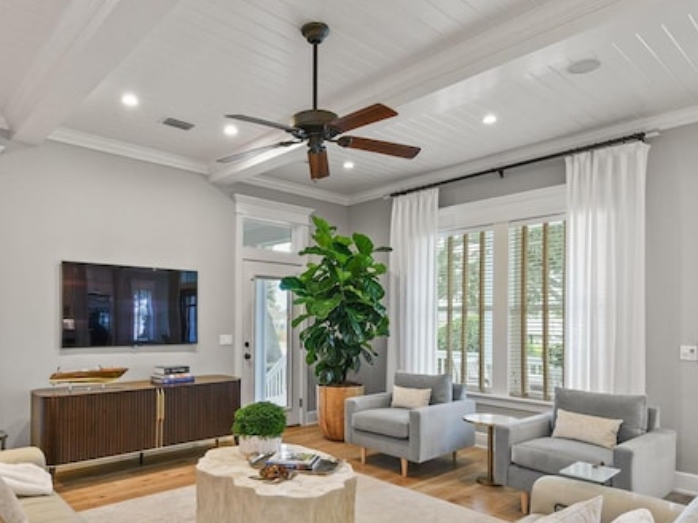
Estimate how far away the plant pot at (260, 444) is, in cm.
317.4
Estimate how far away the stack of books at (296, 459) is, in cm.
308.8
